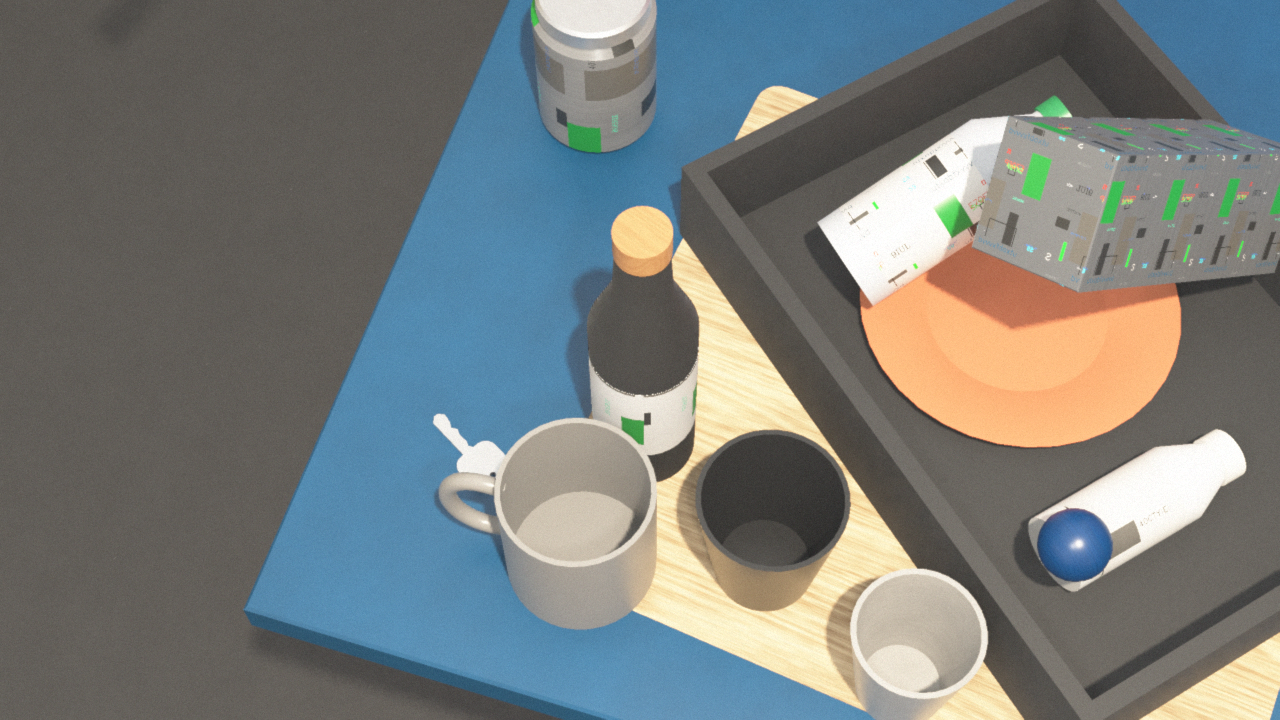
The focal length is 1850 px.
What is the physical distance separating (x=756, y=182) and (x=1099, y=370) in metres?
0.238

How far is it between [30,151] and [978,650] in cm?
173.8

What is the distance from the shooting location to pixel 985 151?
3.502 feet

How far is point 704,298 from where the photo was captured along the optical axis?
3.767 ft

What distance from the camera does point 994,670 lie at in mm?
1026

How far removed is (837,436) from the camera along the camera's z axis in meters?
1.079

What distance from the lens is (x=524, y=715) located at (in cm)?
199.7

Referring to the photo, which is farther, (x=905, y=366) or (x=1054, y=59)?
(x=1054, y=59)

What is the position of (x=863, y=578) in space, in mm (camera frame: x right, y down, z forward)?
(128, 125, 1060)

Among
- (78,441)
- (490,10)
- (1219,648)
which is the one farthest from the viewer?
(490,10)

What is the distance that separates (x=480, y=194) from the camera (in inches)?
46.70

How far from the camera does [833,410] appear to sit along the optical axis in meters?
1.064

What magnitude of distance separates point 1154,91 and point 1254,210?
0.135 m

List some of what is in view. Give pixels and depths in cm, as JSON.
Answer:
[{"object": "key", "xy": [472, 456], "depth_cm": 109.4}]

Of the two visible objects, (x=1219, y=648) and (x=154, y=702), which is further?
(x=154, y=702)

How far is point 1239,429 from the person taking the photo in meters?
1.100

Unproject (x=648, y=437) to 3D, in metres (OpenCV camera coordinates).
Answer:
(0.005, 0.043, 1.033)

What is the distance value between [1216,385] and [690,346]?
1.154 ft
